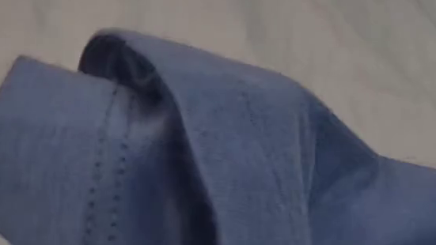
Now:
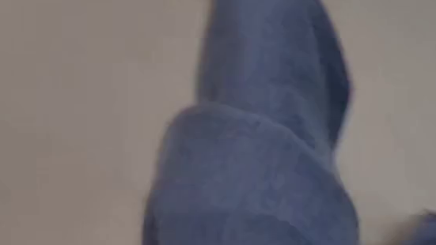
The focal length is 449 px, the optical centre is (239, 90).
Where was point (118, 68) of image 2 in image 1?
out of view
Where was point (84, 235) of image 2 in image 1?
out of view
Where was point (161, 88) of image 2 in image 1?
out of view
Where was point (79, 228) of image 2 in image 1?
out of view
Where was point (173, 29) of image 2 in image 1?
out of view
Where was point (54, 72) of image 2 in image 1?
out of view
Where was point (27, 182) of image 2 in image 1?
out of view
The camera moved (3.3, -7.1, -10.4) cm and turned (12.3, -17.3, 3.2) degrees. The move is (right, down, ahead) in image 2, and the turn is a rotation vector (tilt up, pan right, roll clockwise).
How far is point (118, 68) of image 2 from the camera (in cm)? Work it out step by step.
Match in image 1: out of view, so can't triangulate
Estimated depth ≈ 37.7 cm
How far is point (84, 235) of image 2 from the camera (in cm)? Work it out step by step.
Match in image 1: out of view, so can't triangulate
Estimated depth ≈ 27.9 cm
